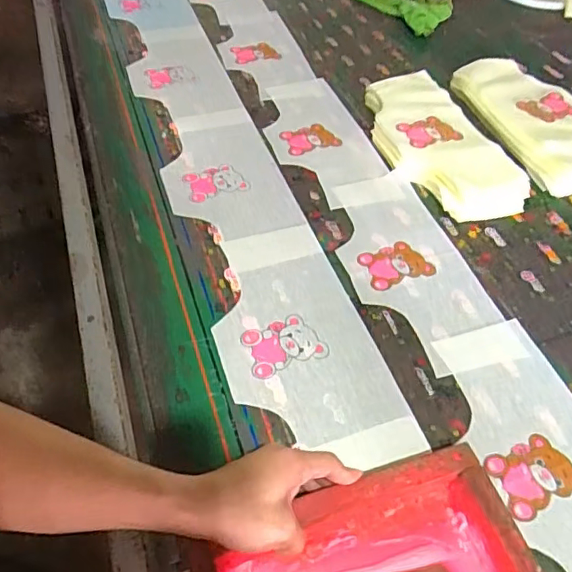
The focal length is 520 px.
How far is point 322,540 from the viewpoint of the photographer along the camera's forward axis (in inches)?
18.88

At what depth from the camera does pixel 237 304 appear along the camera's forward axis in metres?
0.618

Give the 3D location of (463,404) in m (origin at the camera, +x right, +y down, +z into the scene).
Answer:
(0.183, 0.121, 0.573)

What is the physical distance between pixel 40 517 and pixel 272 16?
3.198 ft

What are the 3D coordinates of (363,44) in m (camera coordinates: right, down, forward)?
(0.149, -0.474, 1.000)

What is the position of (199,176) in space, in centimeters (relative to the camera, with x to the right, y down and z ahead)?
(-12.6, -15.9, 73.3)

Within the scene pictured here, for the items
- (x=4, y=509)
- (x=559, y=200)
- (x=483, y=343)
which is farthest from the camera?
(x=559, y=200)

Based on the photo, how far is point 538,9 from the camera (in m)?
1.123

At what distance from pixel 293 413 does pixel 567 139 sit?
0.577 m

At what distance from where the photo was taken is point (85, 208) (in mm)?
653

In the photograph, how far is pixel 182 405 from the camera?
54.4cm

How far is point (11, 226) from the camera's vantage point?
178.9 centimetres

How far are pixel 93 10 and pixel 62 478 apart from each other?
2.964ft

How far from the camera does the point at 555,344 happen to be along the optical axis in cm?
62.4

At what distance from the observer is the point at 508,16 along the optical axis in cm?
110.2

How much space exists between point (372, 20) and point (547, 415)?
844 millimetres

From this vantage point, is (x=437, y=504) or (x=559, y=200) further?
(x=559, y=200)

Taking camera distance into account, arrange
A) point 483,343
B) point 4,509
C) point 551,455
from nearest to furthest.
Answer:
point 4,509 < point 551,455 < point 483,343

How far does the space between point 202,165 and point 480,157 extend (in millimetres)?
394

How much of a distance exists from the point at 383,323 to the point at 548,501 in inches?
8.86

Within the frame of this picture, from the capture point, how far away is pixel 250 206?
70.9cm

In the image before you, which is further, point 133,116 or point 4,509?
point 133,116

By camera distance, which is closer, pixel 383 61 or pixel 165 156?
pixel 165 156
